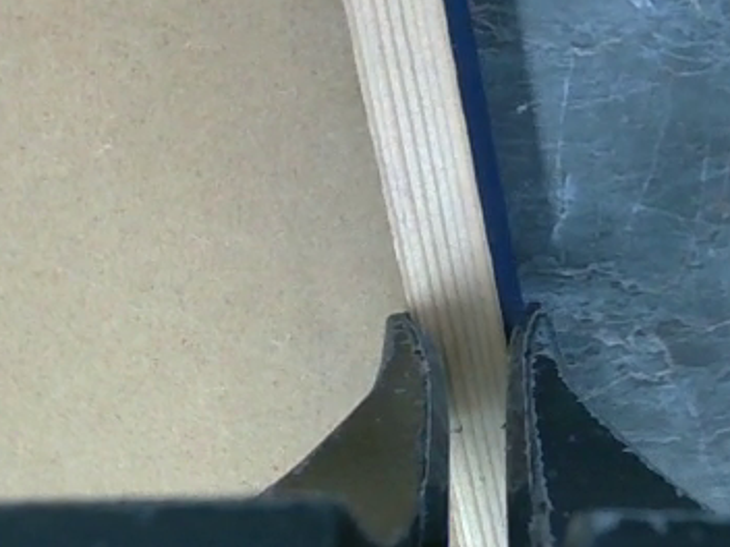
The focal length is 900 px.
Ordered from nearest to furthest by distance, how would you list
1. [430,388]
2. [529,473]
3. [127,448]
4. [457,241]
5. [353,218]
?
1. [529,473]
2. [430,388]
3. [457,241]
4. [353,218]
5. [127,448]

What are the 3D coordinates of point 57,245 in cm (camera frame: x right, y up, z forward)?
(-5.7, 0.5, 17.8)

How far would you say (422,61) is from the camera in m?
0.134

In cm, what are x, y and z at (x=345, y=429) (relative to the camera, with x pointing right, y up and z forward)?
(-0.2, -1.6, 9.7)

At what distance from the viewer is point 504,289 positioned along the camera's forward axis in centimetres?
14.5

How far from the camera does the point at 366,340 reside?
16.6 centimetres

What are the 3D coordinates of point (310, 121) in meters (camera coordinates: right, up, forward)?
(-0.009, 0.026, 0.157)

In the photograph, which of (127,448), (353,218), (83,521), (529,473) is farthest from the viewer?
(127,448)

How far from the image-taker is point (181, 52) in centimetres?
16.0

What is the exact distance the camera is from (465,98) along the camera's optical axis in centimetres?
13.7

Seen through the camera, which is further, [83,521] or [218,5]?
[218,5]

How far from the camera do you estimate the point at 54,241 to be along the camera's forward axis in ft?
0.583

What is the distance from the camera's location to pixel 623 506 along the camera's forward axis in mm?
76

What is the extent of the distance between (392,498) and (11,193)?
0.125 meters

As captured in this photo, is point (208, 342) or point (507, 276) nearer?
point (507, 276)

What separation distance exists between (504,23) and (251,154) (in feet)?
0.164

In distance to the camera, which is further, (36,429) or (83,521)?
(36,429)

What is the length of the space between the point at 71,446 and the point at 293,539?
167 mm

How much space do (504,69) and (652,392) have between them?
0.206ft

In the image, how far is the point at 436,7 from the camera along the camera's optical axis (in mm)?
132

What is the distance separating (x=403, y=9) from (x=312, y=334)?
6.3cm

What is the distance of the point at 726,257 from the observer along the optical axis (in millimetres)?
144
